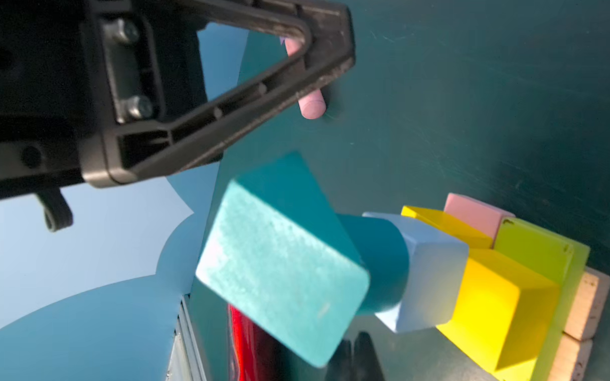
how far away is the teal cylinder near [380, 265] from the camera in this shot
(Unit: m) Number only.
0.102

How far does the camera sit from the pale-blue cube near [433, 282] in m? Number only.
0.114

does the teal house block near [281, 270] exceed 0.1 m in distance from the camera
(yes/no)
No

